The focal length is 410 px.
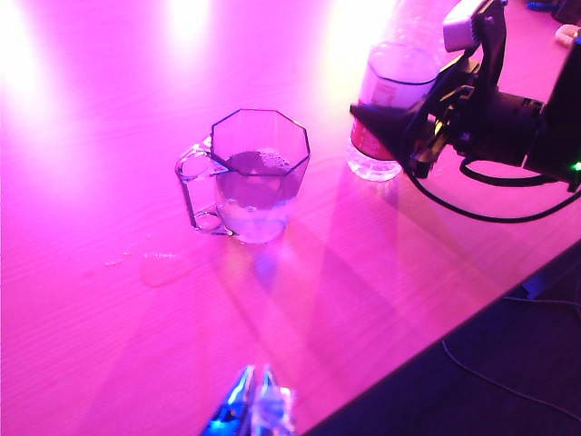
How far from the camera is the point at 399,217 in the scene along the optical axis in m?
0.435

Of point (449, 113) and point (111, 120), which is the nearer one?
point (449, 113)

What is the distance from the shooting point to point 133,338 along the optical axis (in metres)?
0.320

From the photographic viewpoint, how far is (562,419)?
1.126 meters

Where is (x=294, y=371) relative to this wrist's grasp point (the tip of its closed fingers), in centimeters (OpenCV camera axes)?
(0.6, 8.0, 22.7)

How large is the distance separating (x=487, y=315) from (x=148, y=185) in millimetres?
1203

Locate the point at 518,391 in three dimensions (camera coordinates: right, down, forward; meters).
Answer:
(0.618, 0.482, 1.160)

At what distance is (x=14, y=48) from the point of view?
1.697 feet

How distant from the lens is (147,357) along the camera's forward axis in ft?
1.025

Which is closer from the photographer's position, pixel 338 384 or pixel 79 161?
pixel 338 384

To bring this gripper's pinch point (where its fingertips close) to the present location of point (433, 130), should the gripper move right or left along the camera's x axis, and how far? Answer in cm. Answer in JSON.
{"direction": "right", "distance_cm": 12.7}

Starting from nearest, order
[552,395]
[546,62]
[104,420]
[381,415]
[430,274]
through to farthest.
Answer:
[104,420] < [430,274] < [546,62] < [381,415] < [552,395]

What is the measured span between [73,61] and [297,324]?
0.435 m

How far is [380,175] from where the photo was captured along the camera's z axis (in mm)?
458

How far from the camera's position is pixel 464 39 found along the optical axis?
31.3 cm

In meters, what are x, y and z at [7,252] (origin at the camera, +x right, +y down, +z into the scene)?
(-0.245, 0.028, 0.348)

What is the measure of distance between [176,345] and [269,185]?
0.143 metres

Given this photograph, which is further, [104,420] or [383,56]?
[383,56]

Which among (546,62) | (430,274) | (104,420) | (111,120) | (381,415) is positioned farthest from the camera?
(381,415)

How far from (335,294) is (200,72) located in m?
0.351

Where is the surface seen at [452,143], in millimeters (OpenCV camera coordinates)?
(136, -67, 365)

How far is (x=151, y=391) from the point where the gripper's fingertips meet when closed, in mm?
241

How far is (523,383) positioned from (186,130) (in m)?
1.186

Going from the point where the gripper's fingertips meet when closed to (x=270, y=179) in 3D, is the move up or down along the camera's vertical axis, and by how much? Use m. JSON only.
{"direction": "up", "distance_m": 0.068}

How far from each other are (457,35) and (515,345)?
1.190 m

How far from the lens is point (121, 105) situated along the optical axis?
47.9 cm

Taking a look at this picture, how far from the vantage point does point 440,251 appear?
41.5 centimetres
